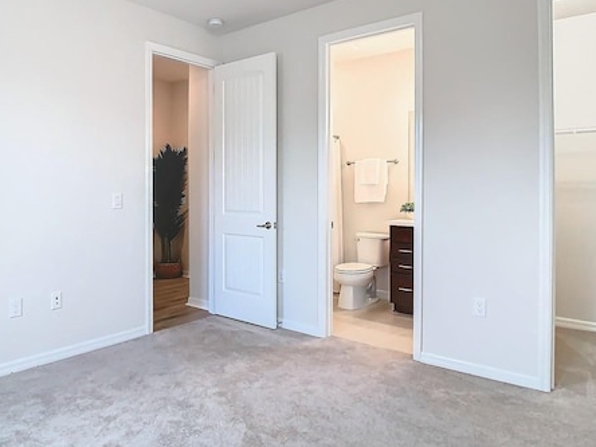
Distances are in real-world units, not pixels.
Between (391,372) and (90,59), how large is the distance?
303 cm

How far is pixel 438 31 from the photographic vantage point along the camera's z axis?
3008 millimetres

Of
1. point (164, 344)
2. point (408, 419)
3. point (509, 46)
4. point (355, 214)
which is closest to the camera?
point (408, 419)

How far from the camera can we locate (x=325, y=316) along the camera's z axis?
12.0ft

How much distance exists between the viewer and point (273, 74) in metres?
3.70

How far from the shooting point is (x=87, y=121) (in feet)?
10.3

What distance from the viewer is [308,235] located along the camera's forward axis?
3.71 metres

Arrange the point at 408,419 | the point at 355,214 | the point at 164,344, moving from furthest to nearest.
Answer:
the point at 355,214 → the point at 164,344 → the point at 408,419

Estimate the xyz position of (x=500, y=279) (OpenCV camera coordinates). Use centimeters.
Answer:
(124, 34, 289)

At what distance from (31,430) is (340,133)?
4.16m

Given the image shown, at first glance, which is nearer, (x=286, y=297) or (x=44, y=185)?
(x=44, y=185)

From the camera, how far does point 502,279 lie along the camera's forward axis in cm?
288

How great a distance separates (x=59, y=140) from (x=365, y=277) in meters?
2.95

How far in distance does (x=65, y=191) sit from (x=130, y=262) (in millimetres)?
774

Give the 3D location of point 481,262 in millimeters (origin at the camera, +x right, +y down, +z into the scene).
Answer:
(1156, 242, 2949)

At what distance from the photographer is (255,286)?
13.0 ft

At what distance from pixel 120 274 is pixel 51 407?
123cm

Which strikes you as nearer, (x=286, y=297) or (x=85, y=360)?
(x=85, y=360)

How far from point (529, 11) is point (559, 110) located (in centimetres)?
163

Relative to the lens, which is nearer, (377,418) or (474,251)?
(377,418)

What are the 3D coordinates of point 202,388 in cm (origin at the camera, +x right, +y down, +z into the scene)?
(-57, 97, 264)

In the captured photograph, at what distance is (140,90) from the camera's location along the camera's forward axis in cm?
347

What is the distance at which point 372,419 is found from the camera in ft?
7.67
